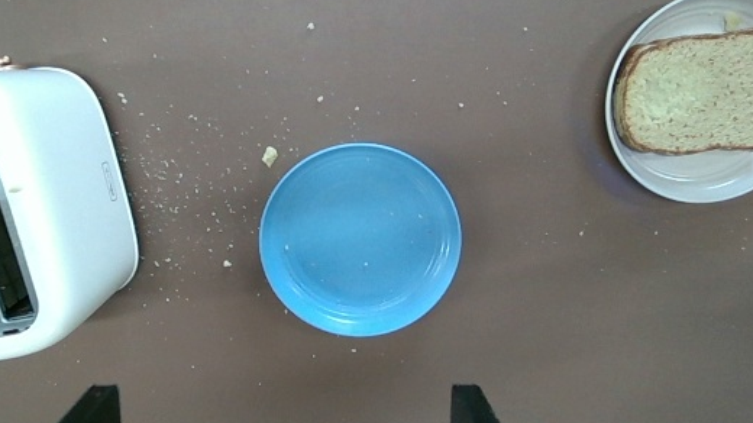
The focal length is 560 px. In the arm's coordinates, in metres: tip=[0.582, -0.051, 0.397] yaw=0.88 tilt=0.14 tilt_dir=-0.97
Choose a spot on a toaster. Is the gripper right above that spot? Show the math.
Toaster: pixel (10, 141)
Spot straight below the gripper: (328, 159)
Offset right in the image ≈ -0.223 m
Offset up in the image ≈ 0.041 m
Image right, in the arm's axes = (cos(yaw), sin(yaw)) = (cos(0.88), sin(0.88)) = (0.637, 0.771)
Image up, in the arm's axes = (-sin(yaw), cos(yaw)) = (-0.771, 0.637)
Move = offset right * image right + offset up * image up = -0.223 * (0.637, 0.771) + 0.041 * (-0.771, 0.637) = (-0.174, -0.146) m
Goal = tip + move = (0.582, -0.051) + (-0.174, -0.146) = (0.408, -0.197) m
Length of the move = sqrt((-0.174)^2 + (-0.146)^2) = 0.227 m
Lined up (within 0.02 m)? 0.227 >= 0.02, so no
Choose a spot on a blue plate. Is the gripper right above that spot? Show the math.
Blue plate: pixel (362, 222)
Spot straight below the gripper: (328, 159)
Offset right in the image ≈ 0.033 m
Offset up in the image ≈ -0.066 m
Image right, in the arm's axes = (cos(yaw), sin(yaw)) = (cos(0.88), sin(0.88)) = (0.637, 0.771)
Image up, in the arm's axes = (-sin(yaw), cos(yaw)) = (-0.771, 0.637)
Move = offset right * image right + offset up * image up = 0.033 * (0.637, 0.771) + (-0.066) * (-0.771, 0.637) = (0.072, -0.017) m
Goal = tip + move = (0.582, -0.051) + (0.072, -0.017) = (0.654, -0.068) m
Length of the move = sqrt(0.072^2 + (-0.017)^2) = 0.074 m
Lined up (within 0.02 m)? 0.074 >= 0.02, so no
